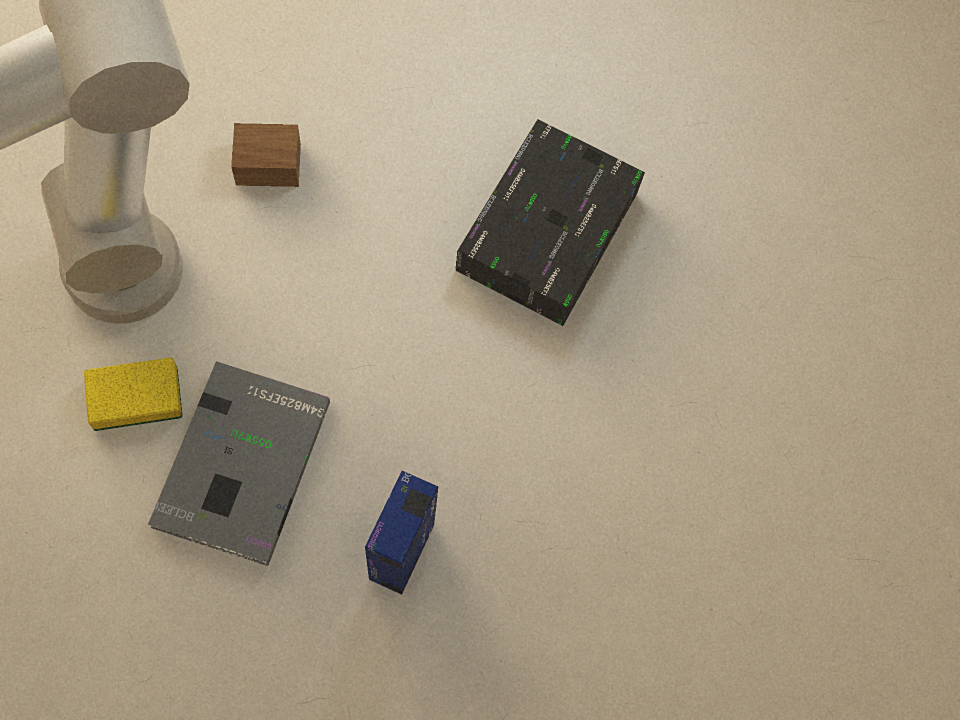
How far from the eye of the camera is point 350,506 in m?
1.467

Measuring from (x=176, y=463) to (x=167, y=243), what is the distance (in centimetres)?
27.2

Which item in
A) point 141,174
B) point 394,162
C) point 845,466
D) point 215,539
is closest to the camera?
point 141,174

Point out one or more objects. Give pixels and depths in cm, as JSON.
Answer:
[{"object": "block", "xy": [266, 155], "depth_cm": 156.6}]

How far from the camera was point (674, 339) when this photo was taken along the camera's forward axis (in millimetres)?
1564

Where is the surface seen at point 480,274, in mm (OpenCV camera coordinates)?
(1, -104, 1551)

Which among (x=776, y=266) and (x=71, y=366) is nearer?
(x=71, y=366)

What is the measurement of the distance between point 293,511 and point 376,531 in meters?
0.214

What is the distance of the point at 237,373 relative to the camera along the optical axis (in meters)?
1.496

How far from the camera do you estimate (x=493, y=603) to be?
4.718ft

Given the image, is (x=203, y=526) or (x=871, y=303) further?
(x=871, y=303)

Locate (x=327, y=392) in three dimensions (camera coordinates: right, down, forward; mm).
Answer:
(-182, 39, 1514)

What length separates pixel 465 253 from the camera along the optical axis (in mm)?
1523

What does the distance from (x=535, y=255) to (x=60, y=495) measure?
0.619 m

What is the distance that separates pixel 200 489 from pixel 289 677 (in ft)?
0.769

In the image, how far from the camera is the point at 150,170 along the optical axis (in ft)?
5.258

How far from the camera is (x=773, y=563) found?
4.834ft

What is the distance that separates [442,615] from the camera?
1430 millimetres
